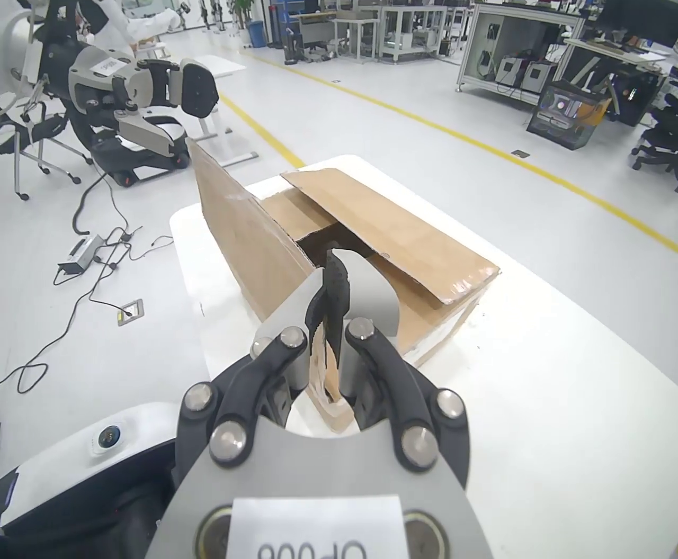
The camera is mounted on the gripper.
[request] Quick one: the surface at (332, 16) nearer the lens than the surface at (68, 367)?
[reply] No
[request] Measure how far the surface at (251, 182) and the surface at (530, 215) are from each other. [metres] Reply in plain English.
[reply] The surface at (251, 182) and the surface at (530, 215) sit about 1.897 meters from each other.
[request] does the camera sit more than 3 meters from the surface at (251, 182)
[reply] No
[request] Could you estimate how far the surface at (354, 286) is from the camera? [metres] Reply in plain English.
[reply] The surface at (354, 286) has a depth from the camera of 0.101 meters.
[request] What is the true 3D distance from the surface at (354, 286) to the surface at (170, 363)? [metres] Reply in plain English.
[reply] The distance of the surface at (354, 286) from the surface at (170, 363) is about 1.141 meters.
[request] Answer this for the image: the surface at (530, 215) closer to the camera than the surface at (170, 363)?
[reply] No
